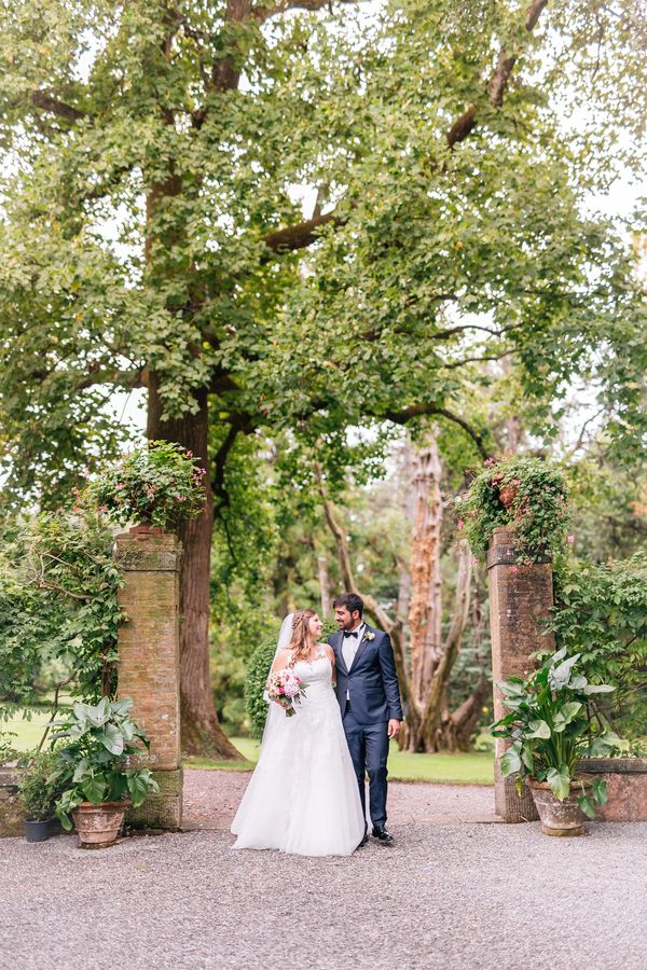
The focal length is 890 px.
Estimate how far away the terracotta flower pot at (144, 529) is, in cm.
819.5
